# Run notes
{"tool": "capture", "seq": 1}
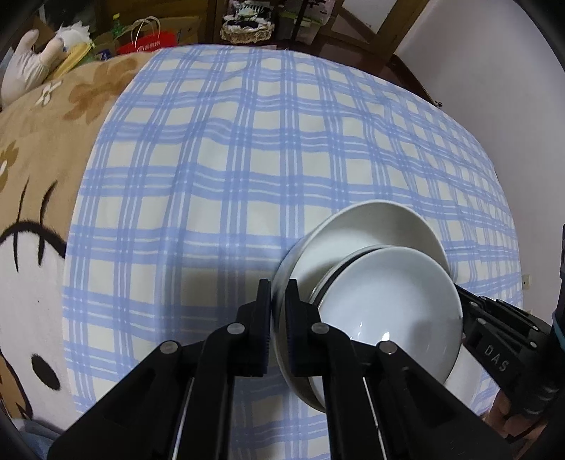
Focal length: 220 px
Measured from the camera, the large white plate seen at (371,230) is 14.9 cm away.
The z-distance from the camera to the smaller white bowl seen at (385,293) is 12.6 cm.
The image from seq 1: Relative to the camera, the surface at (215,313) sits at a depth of 14.8 cm.
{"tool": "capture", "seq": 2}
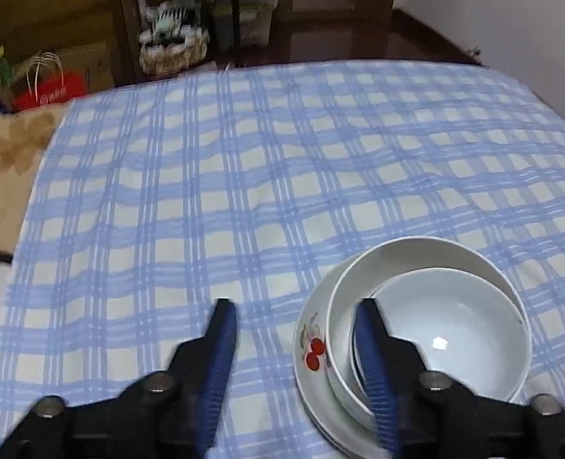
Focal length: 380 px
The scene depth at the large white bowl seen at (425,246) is 27.1 cm.
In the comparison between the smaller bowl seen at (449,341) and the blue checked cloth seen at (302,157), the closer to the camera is the smaller bowl.
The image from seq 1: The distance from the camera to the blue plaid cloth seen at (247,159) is 19.2 cm.
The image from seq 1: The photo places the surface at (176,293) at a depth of 14.5 cm.
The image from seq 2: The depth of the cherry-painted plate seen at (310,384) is 25.5 cm.
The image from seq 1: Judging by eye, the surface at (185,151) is 17.6 cm from the camera.
